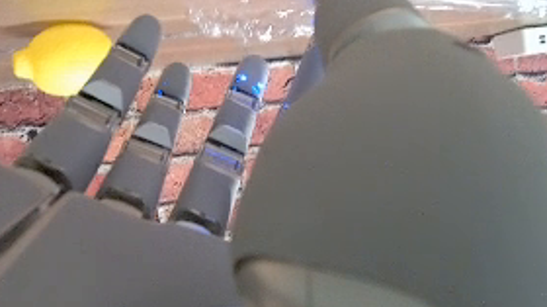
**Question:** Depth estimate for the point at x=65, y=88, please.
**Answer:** Approximately 0.348 m

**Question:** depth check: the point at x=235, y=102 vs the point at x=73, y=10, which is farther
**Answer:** The point at x=73, y=10

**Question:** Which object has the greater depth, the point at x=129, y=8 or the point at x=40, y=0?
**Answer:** The point at x=129, y=8

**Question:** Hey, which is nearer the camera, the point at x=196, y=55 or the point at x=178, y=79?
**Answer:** The point at x=178, y=79

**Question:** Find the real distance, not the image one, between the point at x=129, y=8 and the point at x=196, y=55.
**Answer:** Approximately 0.286 m

